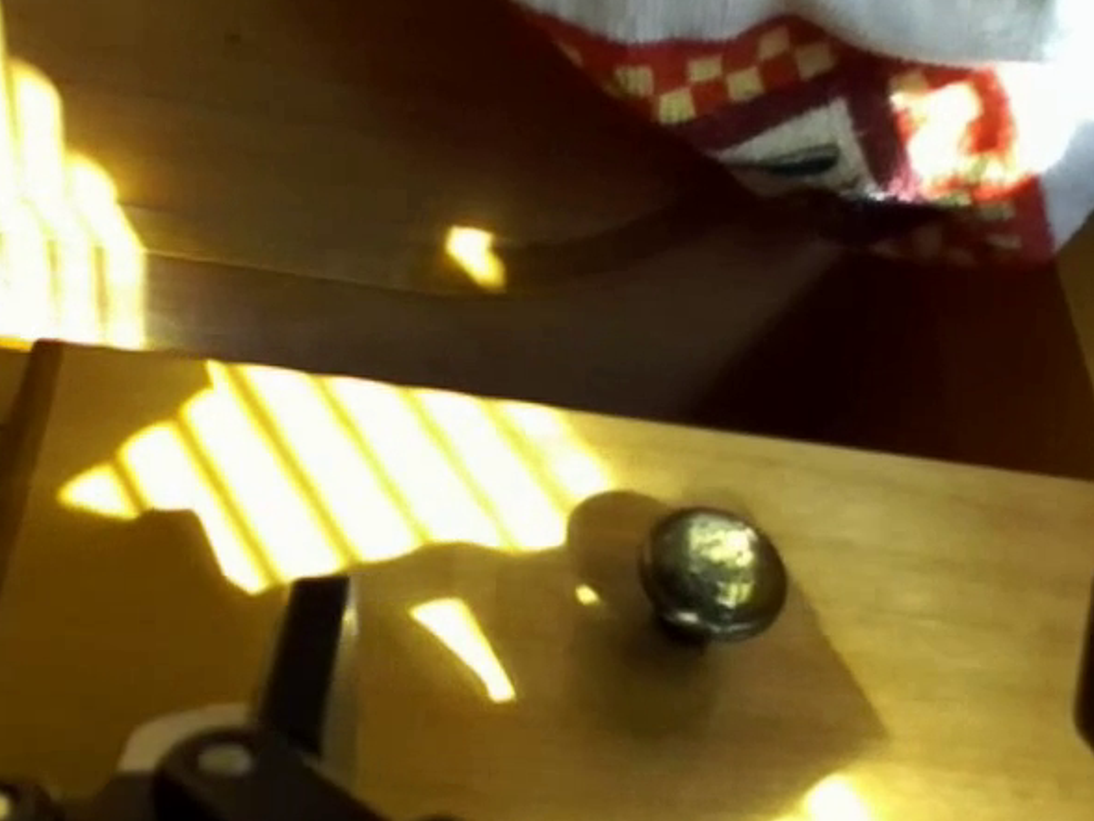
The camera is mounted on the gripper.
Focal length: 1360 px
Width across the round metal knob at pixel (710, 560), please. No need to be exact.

2 cm, roughly.

